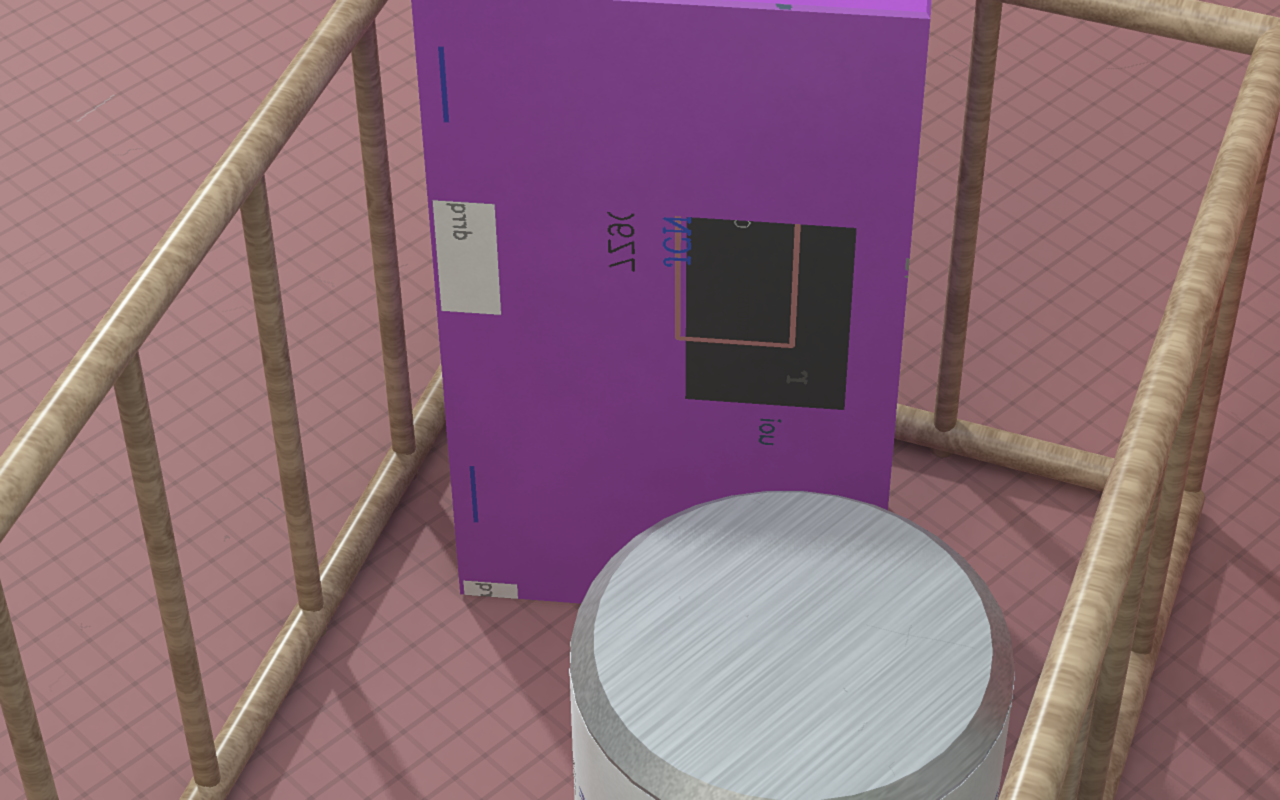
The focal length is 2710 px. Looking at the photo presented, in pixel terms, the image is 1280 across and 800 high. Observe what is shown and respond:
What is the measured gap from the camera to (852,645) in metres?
0.45

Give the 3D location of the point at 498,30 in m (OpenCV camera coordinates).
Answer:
(-0.025, -0.066, 0.487)

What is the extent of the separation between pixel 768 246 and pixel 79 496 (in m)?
0.19

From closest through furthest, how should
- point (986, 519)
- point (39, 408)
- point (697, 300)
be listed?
point (39, 408) < point (697, 300) < point (986, 519)

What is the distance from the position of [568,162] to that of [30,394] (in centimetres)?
19.6

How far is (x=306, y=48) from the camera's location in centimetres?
51.5

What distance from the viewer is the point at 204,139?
71.1 centimetres

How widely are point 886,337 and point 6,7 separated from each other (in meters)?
0.33

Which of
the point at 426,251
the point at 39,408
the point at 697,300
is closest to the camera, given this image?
the point at 39,408

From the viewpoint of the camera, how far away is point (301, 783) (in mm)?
565

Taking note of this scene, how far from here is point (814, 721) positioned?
437 mm

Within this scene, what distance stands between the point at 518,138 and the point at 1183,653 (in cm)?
19.3

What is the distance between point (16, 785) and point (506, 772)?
102mm

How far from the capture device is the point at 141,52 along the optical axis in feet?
2.42

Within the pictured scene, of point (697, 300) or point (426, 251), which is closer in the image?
point (697, 300)

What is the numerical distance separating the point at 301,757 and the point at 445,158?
0.14 m

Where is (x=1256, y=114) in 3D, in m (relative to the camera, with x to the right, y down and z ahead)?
(0.113, -0.053, 0.499)

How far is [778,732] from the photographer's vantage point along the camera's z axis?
435 millimetres

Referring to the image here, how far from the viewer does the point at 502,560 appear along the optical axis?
23.23 inches

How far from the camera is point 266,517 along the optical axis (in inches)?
24.30

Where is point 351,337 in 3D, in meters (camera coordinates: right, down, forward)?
(-0.070, -0.015, 0.659)

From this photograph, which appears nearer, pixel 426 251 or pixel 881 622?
pixel 881 622
